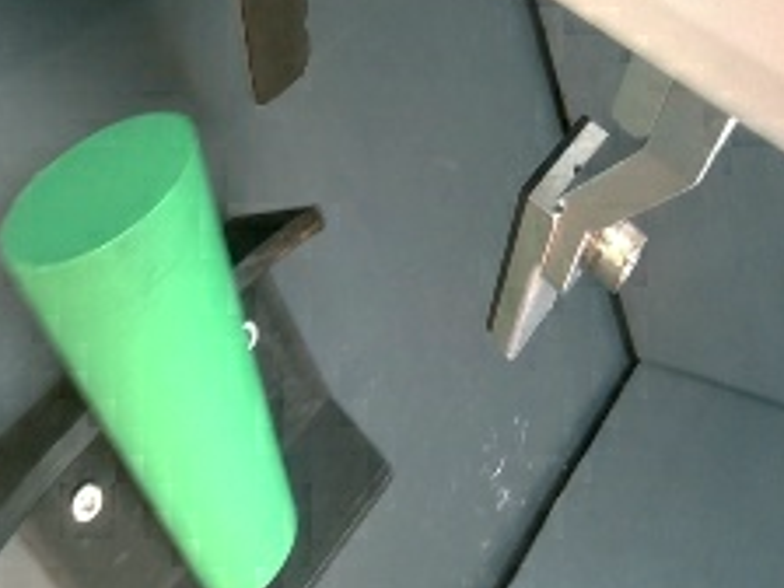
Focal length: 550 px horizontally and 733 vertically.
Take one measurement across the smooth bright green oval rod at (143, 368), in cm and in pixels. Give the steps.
Real size ≈ 13.4 cm
Edges: (84, 142), (200, 582)
Size in pixels = √((200 − 84)² + (582 − 142)²) = 455 px
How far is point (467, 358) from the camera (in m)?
0.315
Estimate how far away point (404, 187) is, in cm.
28.7
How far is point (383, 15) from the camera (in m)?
0.276
